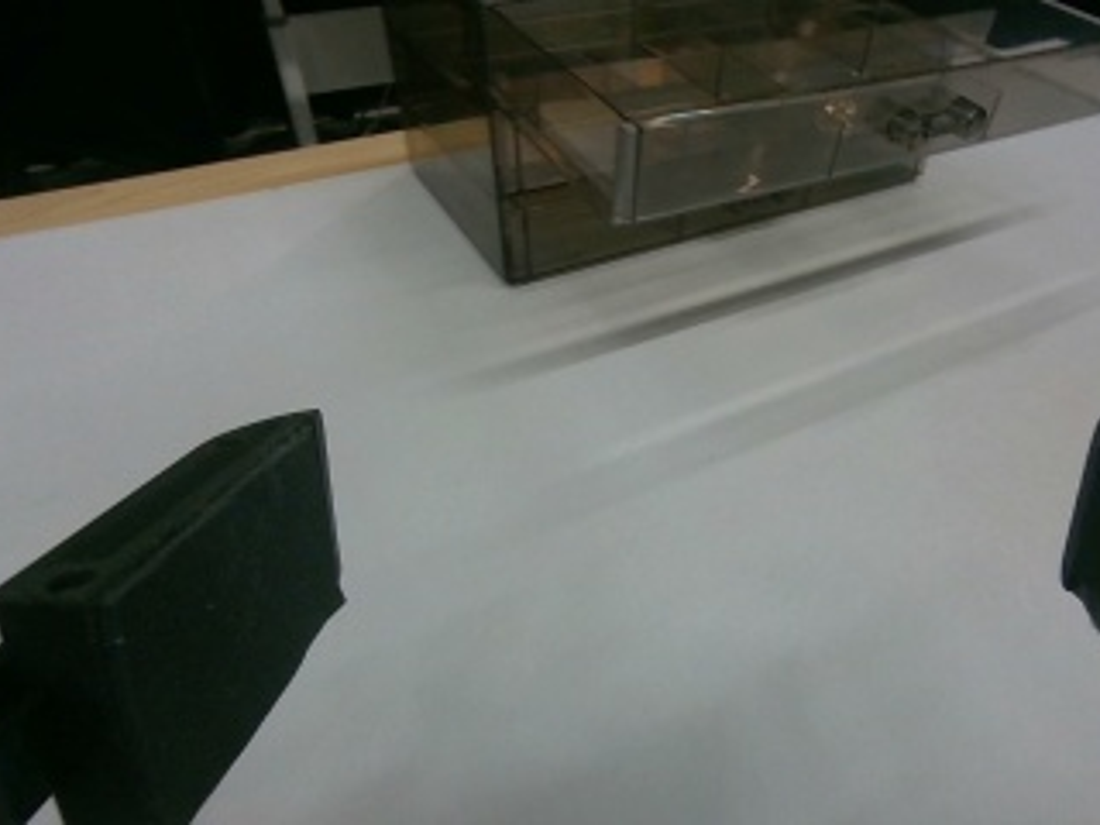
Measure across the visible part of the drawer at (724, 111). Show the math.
Physical span ≈ 22.8 cm
Edges: (503, 111), (1098, 111)
Span in pixels = 1098 - 503 = 595 px
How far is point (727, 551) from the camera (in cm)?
21.0
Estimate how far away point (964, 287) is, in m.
0.315
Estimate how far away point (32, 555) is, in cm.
20.4
